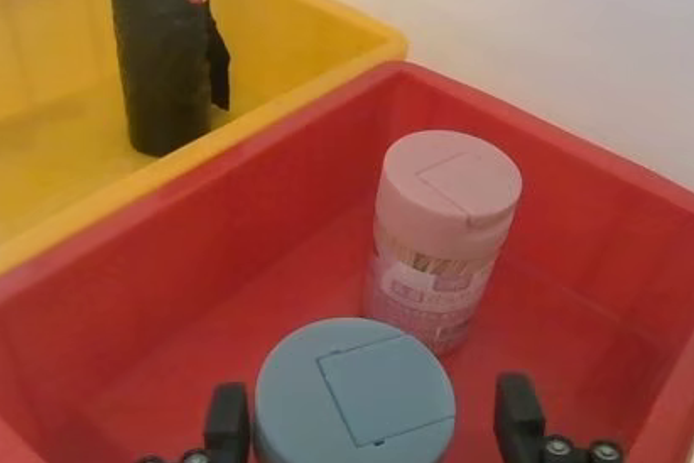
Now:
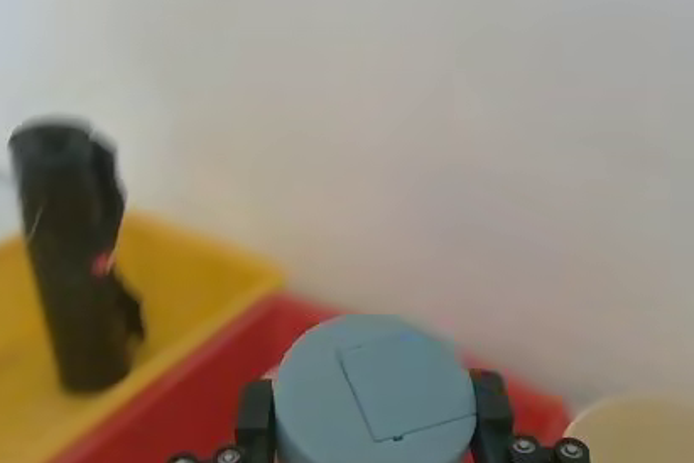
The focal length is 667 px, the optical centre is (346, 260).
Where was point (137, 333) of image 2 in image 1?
[222, 91]
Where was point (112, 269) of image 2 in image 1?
[207, 2]
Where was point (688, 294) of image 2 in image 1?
out of view
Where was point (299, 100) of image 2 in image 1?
out of view
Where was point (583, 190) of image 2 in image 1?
out of view
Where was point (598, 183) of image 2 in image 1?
out of view
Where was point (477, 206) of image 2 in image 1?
out of view
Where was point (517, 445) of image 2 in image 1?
on the gripper
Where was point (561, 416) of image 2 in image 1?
out of view
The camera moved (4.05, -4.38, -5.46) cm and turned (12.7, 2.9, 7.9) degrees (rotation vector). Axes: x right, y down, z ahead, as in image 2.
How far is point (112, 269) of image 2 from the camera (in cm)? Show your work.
In image 1: (207, 2)
Lens distortion: small
Corrected for the turn = (207, 2) rotated by (-12.7, -2.9, -7.9) degrees = (157, 181)
Disparity in y = 181 - 269 = -88 px
Pixels from centre = 181 - 260 = -79 px
Depth = (focal length · move down - pixels from centre · move ahead) / disparity = (667 · (-4.38) - (-79) · (-5.46)) / (-88) = (-2921.46 - 431.34) / (-88) = -3352.8 / (-88) = 38.1 cm
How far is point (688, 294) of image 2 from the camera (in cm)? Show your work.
In image 1: out of view, so can't triangulate
Estimated depth ≈ 35.6 cm
